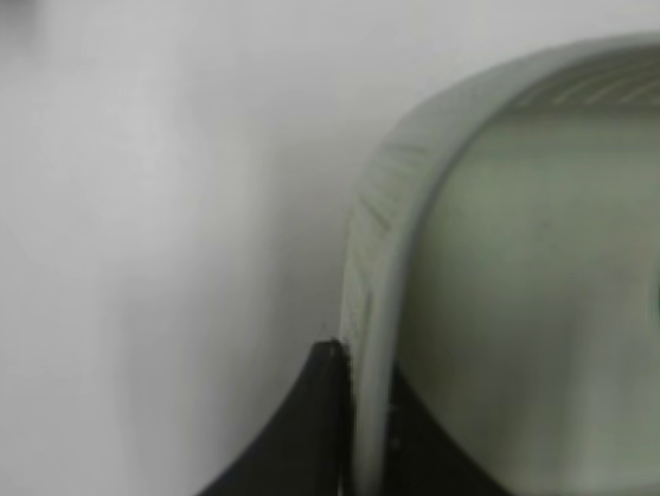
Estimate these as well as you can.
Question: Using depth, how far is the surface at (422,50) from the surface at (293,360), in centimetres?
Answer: 11.2 centimetres.

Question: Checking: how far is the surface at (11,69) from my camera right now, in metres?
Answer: 0.171 metres.

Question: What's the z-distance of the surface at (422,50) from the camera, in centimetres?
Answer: 18.6 centimetres.

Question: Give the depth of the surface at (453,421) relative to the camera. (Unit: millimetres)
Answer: 186 millimetres.

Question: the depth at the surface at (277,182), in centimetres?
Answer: 18.9 centimetres.

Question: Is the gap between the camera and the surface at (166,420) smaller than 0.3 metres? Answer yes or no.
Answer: Yes.

